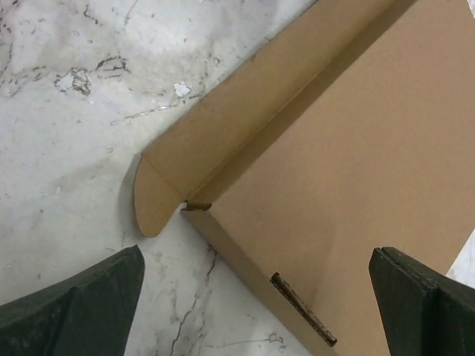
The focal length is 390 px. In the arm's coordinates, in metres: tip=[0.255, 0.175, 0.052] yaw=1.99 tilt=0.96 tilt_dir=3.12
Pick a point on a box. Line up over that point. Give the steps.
Box: pixel (365, 134)
Going straight down, the gripper lands at: (246, 251)
Gap right in the image ≈ 0.064 m
Gap up in the image ≈ 0.051 m
Image right, in the arm's axes = (cos(yaw), sin(yaw)) = (cos(1.99), sin(1.99)) = (-0.407, 0.913)
Image up, in the arm's axes = (-sin(yaw), cos(yaw)) = (-0.913, -0.407)
Move = gap right * image right + gap up * image up = 0.064 * (-0.407, 0.913) + 0.051 * (-0.913, -0.407) = (-0.073, 0.038) m
New position = tip + move = (0.255, 0.175) + (-0.073, 0.038) = (0.182, 0.213) m
Length of the move = sqrt((-0.073)^2 + 0.038^2) = 0.082 m
Lined up before moving (within 0.02 m)? 0.082 >= 0.02, so no
